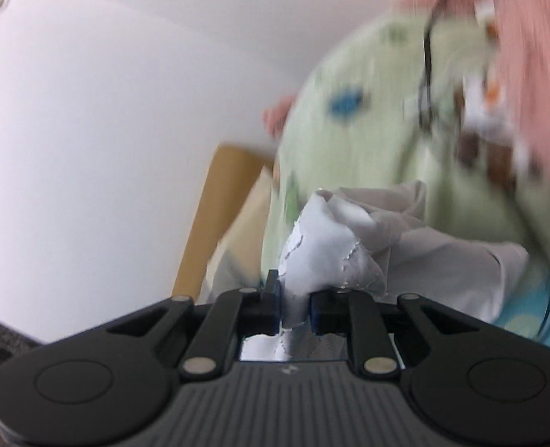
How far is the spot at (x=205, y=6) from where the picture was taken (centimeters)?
That's 77.3 cm.
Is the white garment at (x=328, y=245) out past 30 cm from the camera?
No.
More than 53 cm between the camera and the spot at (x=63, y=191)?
Yes.
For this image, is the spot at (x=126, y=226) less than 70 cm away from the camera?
No.
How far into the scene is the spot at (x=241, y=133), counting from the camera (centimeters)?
Around 117.2 cm.
